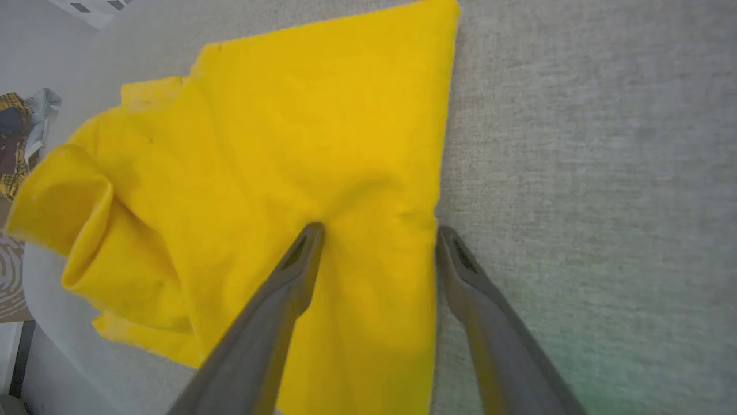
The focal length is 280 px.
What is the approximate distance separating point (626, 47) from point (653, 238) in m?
0.055

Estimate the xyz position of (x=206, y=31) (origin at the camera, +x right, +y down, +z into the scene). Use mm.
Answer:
(-103, -112, 178)

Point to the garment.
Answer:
[288,132]

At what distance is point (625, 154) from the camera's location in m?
0.075

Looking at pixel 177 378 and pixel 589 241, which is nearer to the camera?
pixel 589 241

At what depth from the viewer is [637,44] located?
0.253 ft

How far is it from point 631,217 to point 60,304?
0.402 metres

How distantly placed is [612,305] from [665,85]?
0.200 feet

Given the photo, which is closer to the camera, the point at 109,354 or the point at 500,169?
the point at 500,169

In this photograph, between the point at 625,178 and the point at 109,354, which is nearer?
the point at 625,178

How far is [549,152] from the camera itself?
3.34 inches

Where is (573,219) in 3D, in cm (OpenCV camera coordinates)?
(5.8, 0.4, 8.0)

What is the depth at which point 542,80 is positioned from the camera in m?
0.088

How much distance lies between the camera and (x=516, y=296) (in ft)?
0.276

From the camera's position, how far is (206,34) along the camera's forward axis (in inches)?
6.97

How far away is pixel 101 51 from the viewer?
0.278 m

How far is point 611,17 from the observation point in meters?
0.081

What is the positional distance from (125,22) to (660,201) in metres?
0.399
